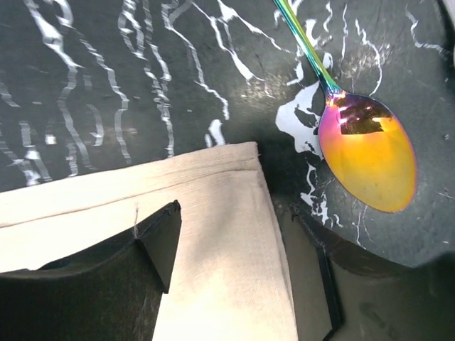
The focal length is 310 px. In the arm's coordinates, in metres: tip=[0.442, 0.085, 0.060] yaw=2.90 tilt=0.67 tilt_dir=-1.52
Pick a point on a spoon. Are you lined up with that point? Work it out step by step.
Spoon: at (364, 138)
Where the gripper would land if lowered straight down: (249, 183)
Error right in the picture ≈ 0.063 m
Error up in the picture ≈ 0.033 m
Picture right, in the arm's axes = (cos(yaw), sin(yaw)) = (cos(2.90), sin(2.90)) = (-0.971, 0.239)
Picture up, in the arm's axes = (-sin(yaw), cos(yaw)) = (-0.239, -0.971)
Move = error right × picture right + error up × picture up = 0.063 × (-0.971, 0.239) + 0.033 × (-0.239, -0.971) = (-0.069, -0.017) m
New position = tip + move = (0.442, 0.085) + (-0.069, -0.017) = (0.373, 0.068) m
Length of the move = √((-0.069)² + (-0.017)²) = 0.071 m
Lined up (within 0.02 m)? 0.071 ≥ 0.02, so no
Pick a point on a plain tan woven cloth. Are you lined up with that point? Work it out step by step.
Plain tan woven cloth: at (16, 229)
Where the gripper would land if lowered straight down: (249, 183)
Error right in the picture ≈ -0.188 m
Error up in the picture ≈ -0.047 m
Picture right, in the arm's axes = (cos(yaw), sin(yaw)) = (cos(2.90), sin(2.90)) = (-0.971, 0.239)
Picture up, in the arm's axes = (-sin(yaw), cos(yaw)) = (-0.239, -0.971)
Move = error right × picture right + error up × picture up = -0.188 × (-0.971, 0.239) + (-0.047) × (-0.239, -0.971) = (0.194, 0.001) m
New position = tip + move = (0.442, 0.085) + (0.194, 0.001) = (0.636, 0.086) m
Length of the move = √(0.194² + 0.001²) = 0.194 m
Lined up (within 0.02 m)? 0.194 ≥ 0.02, so no
